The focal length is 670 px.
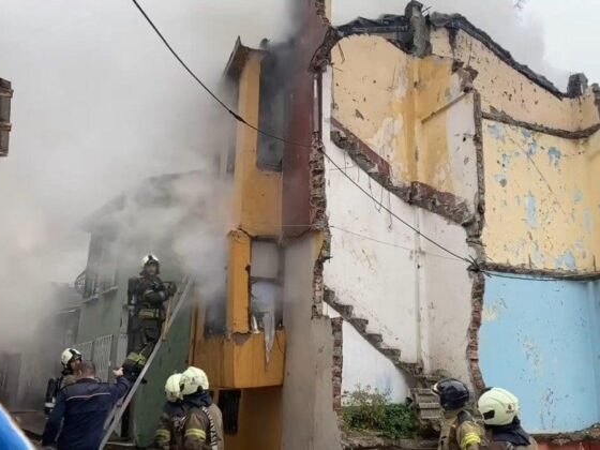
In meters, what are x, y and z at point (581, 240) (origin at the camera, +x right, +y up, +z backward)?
(4.86, -0.27, -11.44)

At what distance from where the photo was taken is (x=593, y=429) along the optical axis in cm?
1050

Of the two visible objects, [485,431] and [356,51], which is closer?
[485,431]

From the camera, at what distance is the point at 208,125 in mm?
12106

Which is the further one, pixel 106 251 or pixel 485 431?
pixel 106 251

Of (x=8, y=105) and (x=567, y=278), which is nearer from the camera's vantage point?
(x=8, y=105)

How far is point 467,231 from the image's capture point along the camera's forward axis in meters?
10.3

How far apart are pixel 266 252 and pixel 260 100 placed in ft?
8.95

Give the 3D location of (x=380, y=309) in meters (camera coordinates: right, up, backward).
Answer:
(1.27, -1.32, -10.47)

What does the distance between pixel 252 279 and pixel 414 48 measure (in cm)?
510

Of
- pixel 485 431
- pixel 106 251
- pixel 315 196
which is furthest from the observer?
pixel 106 251

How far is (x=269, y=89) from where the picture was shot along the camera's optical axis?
38.1 feet

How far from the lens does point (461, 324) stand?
1013cm

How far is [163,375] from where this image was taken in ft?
41.3

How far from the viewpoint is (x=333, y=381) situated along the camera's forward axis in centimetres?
880

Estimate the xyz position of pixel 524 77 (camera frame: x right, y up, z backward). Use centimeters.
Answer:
(415, 273, -1227)

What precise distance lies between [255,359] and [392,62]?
219 inches

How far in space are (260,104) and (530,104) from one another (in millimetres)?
4910

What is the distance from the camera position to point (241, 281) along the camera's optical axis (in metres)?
10.1

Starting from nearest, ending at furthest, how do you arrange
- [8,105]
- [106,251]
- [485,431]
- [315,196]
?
[485,431], [8,105], [315,196], [106,251]

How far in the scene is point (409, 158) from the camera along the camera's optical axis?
11385 mm

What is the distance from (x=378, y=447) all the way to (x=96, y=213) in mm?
7167

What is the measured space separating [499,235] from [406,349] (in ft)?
7.74
